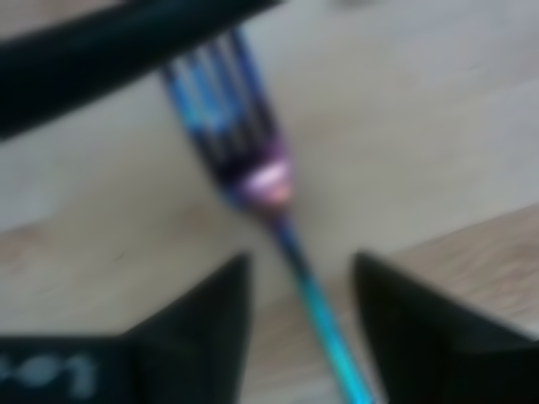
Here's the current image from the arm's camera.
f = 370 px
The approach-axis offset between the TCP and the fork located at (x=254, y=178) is 1.4 cm.
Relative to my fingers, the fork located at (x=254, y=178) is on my left.
